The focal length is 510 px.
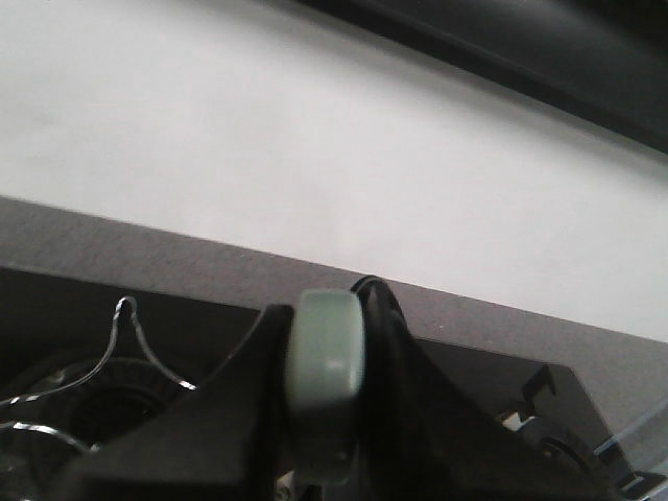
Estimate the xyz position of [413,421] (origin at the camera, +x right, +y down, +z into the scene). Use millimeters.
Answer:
(12, 29, 76)

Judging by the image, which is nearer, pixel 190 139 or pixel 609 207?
pixel 190 139

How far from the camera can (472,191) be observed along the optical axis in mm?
609

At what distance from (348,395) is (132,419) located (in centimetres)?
31.8

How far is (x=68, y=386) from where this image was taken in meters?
0.357

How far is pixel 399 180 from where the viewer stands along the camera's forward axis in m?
0.582

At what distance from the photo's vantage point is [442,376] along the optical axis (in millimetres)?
90

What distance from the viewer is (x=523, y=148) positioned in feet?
1.888

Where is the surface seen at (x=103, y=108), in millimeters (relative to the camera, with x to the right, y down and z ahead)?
(-214, -111, 478)

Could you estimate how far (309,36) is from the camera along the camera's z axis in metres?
0.457

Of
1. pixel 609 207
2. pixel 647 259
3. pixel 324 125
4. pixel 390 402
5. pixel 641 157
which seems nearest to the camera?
pixel 390 402

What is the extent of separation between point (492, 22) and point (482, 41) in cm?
1.6

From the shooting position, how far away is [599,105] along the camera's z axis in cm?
50.0

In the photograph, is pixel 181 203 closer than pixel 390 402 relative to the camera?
No

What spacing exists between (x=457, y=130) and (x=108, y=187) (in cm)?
37.3

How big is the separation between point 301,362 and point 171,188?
0.487m

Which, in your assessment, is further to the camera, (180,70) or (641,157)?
(641,157)

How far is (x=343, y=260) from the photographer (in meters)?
0.660

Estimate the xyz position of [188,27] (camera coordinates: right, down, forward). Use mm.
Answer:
(-125, -170, 439)

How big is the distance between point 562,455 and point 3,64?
646mm

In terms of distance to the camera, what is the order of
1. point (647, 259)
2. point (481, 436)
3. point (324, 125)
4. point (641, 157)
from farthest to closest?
point (647, 259) → point (641, 157) → point (324, 125) → point (481, 436)

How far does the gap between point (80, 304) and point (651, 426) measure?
74.0cm

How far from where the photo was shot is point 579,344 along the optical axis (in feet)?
2.574
